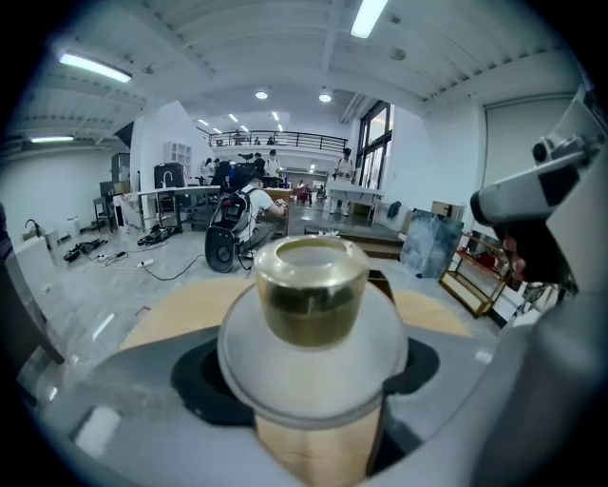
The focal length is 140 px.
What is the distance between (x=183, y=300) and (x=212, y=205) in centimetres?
252.7

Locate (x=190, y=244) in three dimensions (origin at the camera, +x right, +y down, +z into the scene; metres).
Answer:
(-1.600, -0.036, 1.635)

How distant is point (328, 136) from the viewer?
5550mm

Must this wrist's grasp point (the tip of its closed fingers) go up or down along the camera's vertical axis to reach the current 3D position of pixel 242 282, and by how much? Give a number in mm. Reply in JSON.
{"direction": "down", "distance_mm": 63}

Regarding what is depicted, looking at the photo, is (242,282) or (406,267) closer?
(242,282)

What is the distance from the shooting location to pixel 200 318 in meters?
0.294

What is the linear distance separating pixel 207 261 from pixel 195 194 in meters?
1.360

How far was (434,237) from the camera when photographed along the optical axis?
1292 millimetres

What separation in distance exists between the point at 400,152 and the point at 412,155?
17.10 inches

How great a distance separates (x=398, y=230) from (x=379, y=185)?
2020mm

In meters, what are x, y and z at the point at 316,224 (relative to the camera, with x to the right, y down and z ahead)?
(0.154, -0.389, 2.441)

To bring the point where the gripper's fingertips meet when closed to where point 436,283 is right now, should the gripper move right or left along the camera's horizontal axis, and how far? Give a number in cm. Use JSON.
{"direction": "right", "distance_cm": 153.7}

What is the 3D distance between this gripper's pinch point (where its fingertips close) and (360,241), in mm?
2164

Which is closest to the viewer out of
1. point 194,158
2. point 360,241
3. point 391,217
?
point 360,241

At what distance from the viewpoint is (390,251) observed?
76.21 inches

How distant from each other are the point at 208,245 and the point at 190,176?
14.045 ft

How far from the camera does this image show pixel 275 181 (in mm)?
3232

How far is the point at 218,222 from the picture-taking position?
1210mm

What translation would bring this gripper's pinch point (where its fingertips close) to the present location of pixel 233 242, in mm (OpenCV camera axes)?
(-644, -100, 1030)

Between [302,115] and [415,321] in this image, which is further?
[302,115]

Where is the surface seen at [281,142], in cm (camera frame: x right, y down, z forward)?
(-121.2, -487.0, 569.5)

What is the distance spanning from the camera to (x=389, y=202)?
2.908 meters

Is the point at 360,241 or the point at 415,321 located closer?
the point at 415,321

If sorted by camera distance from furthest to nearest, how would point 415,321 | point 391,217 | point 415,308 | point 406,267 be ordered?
point 391,217, point 406,267, point 415,308, point 415,321

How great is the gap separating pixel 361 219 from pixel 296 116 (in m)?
5.905

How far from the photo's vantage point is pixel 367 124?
426.5 cm

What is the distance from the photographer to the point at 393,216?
2481 mm
